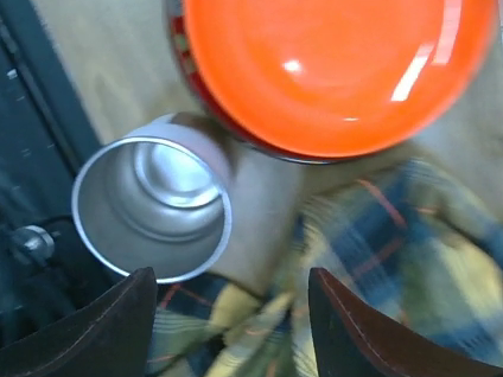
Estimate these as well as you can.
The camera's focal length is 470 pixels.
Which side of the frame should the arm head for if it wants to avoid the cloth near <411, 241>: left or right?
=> Left.
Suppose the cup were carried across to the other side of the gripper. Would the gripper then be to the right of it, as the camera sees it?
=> No.
